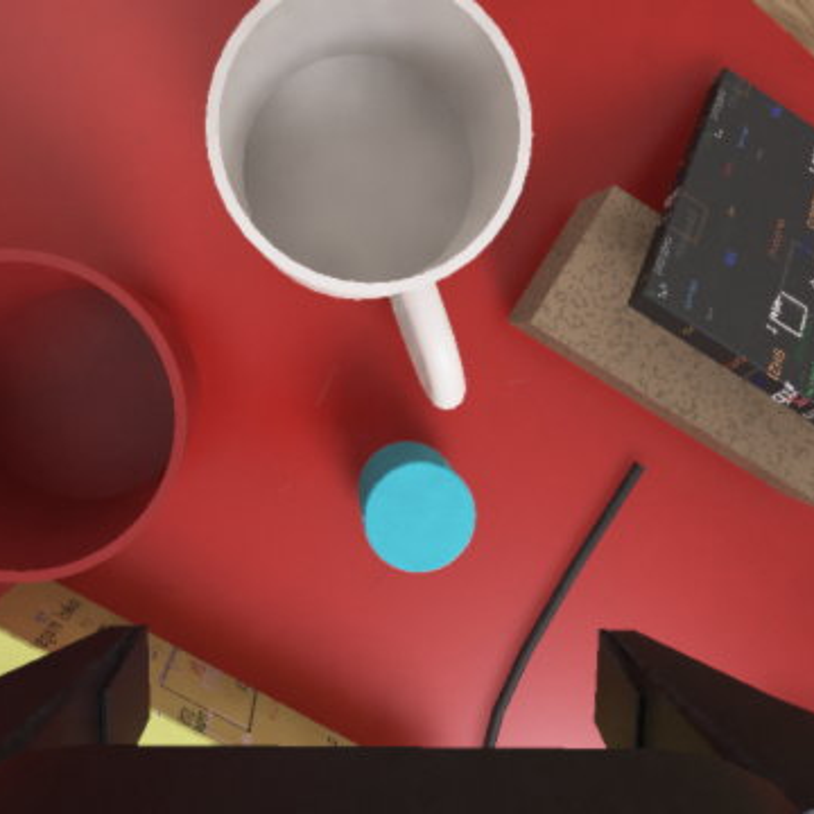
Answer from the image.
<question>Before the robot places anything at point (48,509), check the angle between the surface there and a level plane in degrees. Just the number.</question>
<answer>85</answer>
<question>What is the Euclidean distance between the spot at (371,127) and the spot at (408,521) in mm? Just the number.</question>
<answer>128</answer>
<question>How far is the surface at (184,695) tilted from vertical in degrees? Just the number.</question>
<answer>0</answer>
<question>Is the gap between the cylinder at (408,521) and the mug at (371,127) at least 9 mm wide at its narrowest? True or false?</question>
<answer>True</answer>
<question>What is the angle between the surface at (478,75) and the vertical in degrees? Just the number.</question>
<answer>0</answer>
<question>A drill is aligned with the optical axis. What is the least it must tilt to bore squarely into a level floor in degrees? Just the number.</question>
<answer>8</answer>
